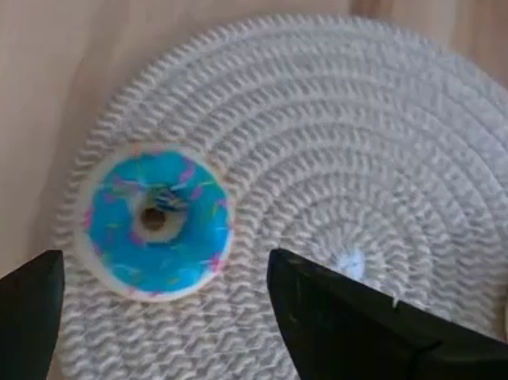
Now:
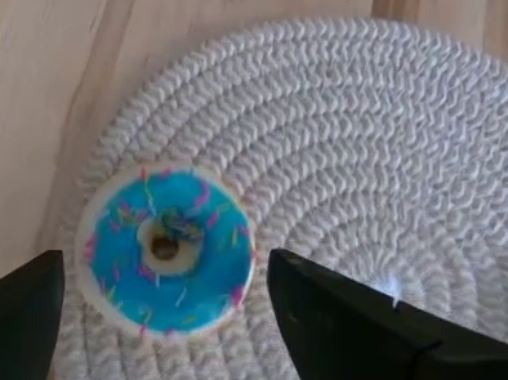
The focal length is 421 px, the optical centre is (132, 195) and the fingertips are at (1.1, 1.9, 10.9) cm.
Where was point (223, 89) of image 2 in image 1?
[209, 78]
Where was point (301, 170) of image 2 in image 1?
[278, 153]
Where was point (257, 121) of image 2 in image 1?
[239, 108]
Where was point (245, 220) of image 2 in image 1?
[226, 196]
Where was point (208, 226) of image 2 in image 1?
[191, 199]
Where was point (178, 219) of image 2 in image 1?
[165, 192]
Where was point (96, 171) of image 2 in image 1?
[92, 151]
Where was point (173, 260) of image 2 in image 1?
[160, 229]
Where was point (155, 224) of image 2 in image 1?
[145, 197]
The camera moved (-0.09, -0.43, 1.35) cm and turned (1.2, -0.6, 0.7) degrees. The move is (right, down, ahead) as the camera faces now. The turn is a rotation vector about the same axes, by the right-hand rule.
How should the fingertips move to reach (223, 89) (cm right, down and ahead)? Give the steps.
Same point in image 1: (209, 78)
Lens distortion: small
Corrected for the turn = (209, 78) rotated by (-1.2, 0.6, -0.7) degrees = (212, 86)
Disparity in x = 212 - 223 = -11 px
Pixels from centre = 212 - 132 = 80 px
Depth = (focal length * move right - pixels from centre * move ahead) / disparity = (421 * (-0.09) - 80 * 1.35) / (-11) = (-37.89 - 108) / (-11) = -145.89 / (-11) = 13.3 cm
Right of the camera = (x - centre x) * depth / focal length = (223 - 132) * 13.3 / 421 = 2.9 cm
Down from the camera = (y - centre y) * depth / focal length = (89 - 195) * 13.3 / 421 = -3.3 cm
From the fingertips = (right, down, depth) - fingertips = (2.9, -3.3, 13.3) - (1.1, 1.9, 10.9) = (1.8, -5.2, 2.4) cm
Would the fingertips close on that exact spot? no
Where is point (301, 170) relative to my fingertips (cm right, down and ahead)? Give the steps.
Same point in image 1: (278, 153)
Lens distortion: small
Corrected for the turn = (278, 153) rotated by (-1.2, 0.6, -0.7) degrees = (282, 160)
Disparity in x = 282 - 301 = -19 px
Pixels from centre = 282 - 132 = 150 px
Depth = (focal length * move right - pixels from centre * move ahead) / disparity = (421 * (-0.09) - 150 * 1.35) / (-19) = (-37.89 - 202.5) / (-19) = -240.39 / (-19) = 12.7 cm
Right of the camera = (x - centre x) * depth / focal length = (301 - 132) * 12.7 / 421 = 5.1 cm
Down from the camera = (y - centre y) * depth / focal length = (170 - 195) * 12.7 / 421 = -0.8 cm
From the fingertips = (right, down, depth) - fingertips = (5.1, -0.8, 12.7) - (1.1, 1.9, 10.9) = (4.0, -2.7, 1.8) cm
Would the fingertips close on that exact spot? no
